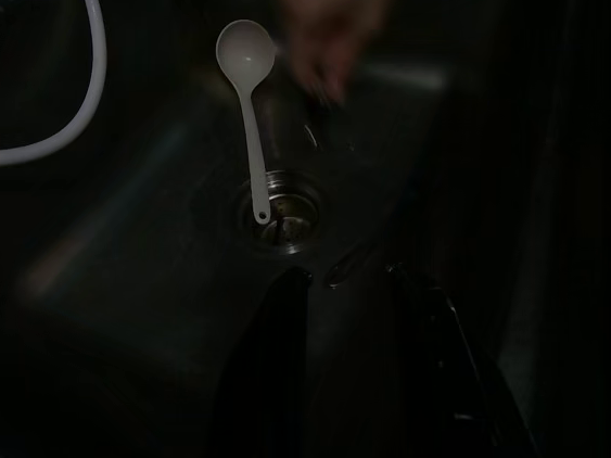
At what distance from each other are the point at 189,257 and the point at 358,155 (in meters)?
0.20

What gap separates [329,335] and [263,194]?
0.520 ft

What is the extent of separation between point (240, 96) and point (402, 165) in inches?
7.96

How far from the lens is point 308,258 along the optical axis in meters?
0.40

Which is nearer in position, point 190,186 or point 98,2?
point 98,2

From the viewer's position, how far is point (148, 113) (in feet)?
1.46

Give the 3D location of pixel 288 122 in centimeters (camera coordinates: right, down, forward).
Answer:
(-1.9, -12.0, 49.1)

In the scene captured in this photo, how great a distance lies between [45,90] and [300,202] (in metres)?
0.23

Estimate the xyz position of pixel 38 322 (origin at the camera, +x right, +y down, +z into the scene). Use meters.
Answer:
(-0.210, 0.074, 0.348)

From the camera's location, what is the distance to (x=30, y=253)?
36.6 centimetres

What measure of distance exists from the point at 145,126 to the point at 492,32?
0.36m

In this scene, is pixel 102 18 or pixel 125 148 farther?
pixel 125 148

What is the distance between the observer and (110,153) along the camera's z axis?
412 mm

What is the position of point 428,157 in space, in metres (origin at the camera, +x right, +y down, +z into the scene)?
(0.123, -0.072, 0.442)

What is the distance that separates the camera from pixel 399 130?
0.47 m

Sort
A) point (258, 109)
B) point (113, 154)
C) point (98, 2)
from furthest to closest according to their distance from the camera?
point (258, 109) → point (113, 154) → point (98, 2)

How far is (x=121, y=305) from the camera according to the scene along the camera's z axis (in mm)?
366

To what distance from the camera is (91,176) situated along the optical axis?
399mm

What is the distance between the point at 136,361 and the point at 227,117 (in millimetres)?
278

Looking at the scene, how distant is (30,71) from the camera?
32.9cm

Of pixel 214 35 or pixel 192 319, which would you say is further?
pixel 214 35

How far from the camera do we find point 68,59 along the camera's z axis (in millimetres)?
351

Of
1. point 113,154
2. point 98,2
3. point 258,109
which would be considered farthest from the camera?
point 258,109
